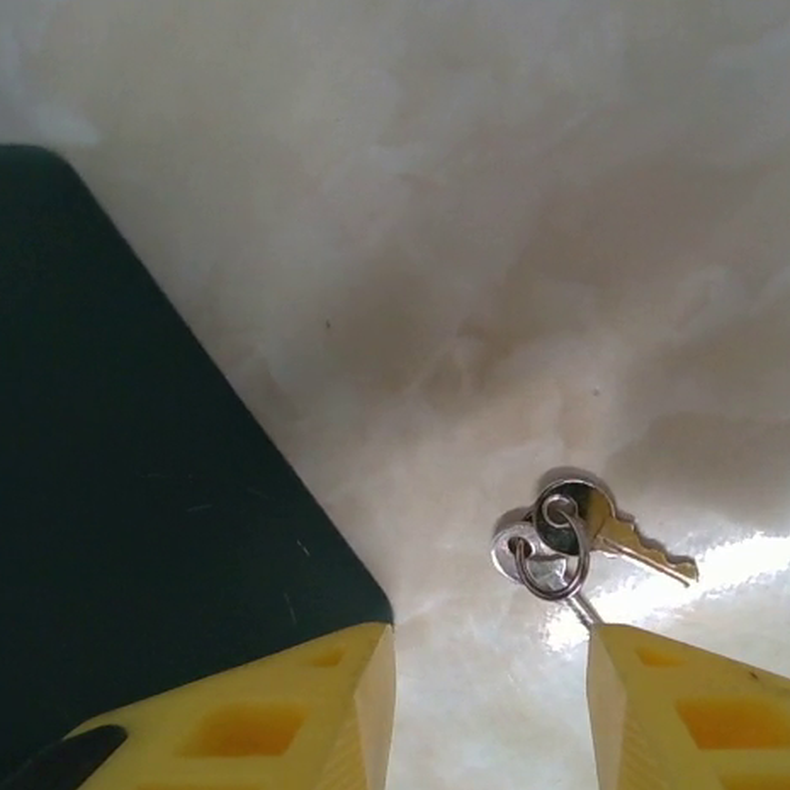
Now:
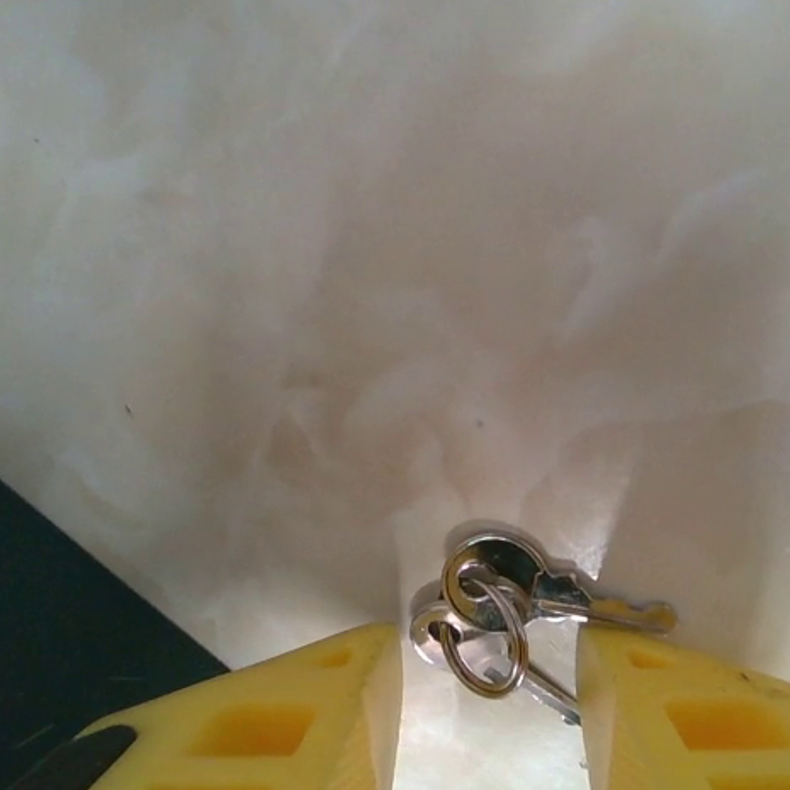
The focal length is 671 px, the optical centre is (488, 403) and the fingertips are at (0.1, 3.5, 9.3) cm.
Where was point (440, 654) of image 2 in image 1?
[512, 564]
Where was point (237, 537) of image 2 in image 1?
[377, 440]
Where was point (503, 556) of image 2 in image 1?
[586, 497]
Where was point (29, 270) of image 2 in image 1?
[294, 206]
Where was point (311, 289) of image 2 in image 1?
[504, 269]
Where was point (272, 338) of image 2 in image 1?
[460, 297]
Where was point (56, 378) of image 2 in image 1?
[281, 287]
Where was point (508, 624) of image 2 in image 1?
[579, 546]
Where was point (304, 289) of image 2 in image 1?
[499, 268]
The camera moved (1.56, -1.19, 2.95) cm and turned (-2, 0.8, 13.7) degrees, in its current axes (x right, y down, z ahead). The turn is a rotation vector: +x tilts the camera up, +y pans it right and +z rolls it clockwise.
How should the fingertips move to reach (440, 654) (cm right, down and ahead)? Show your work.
Match in image 1: (512, 564)
Lens distortion: small
Without the rotation = (512, 564) rotated by (2, -0.8, -13.7) degrees = (537, 530)
Parallax in y = 530 - 654 = -124 px
Pixels from centre = 530 - 403 = 127 px
Depth = (focal length · move down - pixels from centre · move ahead) / parallax = (671 · (-1.19) - 127 · 2.95) / (-124) = (-798.49 - 374.65) / (-124) = -1173.14 / (-124) = 9.5 cm
Right of the camera = (x - centre x) · depth / focal length = (440 - 488) · 9.5 / 671 = -0.7 cm
Down from the camera = (y - centre y) · depth / focal length = (654 - 403) · 9.5 / 671 = 3.6 cm
Offset = (right, down, depth) - fingertips = (-0.7, 3.6, 9.5) - (0.1, 3.5, 9.3) = (-0.8, 0.1, 0.2) cm
Between the fingers? yes
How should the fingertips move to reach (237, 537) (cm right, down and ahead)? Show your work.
Match in image 1: (377, 440)
Lens distortion: small
Without the rotation = (377, 440) rotated by (2, -0.8, -13.7) degrees = (377, 443)
Parallax in x = 377 - 237 = 140 px
Pixels from centre = 377 - 488 = -111 px
Depth = (focal length · move right - pixels from centre · move ahead) / parallax = (671 · 1.56 - (-111) · 2.95) / 140 = (1046.76 - (-327.45)) / 140 = 1374.21 / 140 = 9.8 cm
Right of the camera = (x - centre x) · depth / focal length = (237 - 488) · 9.8 / 671 = -3.7 cm
Down from the camera = (y - centre y) · depth / focal length = (537 - 403) · 9.8 / 671 = 2.0 cm
Offset = (right, down, depth) - fingertips = (-3.7, 2.0, 9.8) - (0.1, 3.5, 9.3) = (-3.8, -1.5, 0.5) cm
Between the fingers? maybe
